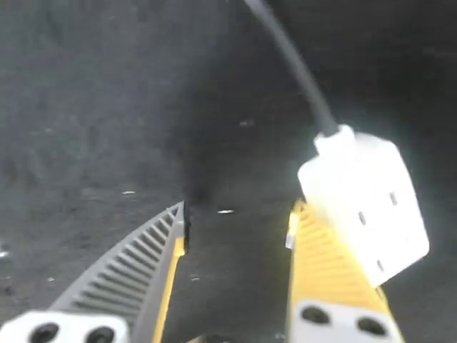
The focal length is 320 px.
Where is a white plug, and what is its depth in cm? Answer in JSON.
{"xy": [355, 184], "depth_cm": 9.9}
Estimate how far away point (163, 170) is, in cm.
12.3
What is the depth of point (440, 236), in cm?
14.5
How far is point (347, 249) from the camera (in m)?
0.097
